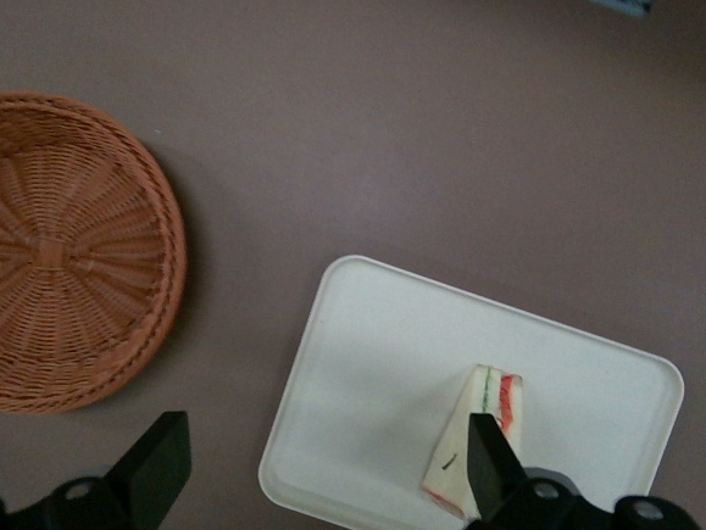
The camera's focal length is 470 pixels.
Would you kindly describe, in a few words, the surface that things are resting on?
A plain greyish-brown surface
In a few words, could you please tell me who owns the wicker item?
I can't tell from the photo
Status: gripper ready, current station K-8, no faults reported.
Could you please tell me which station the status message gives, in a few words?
Station K-8
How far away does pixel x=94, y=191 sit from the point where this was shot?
Depth: 47.3 centimeters.
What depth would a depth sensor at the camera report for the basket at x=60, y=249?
It's roughly 47.4 centimeters from the lens.
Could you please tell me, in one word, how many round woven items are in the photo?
One
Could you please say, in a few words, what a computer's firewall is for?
Blocking unwanted network traffic
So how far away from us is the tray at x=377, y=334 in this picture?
I'd estimate 47.5 centimeters.
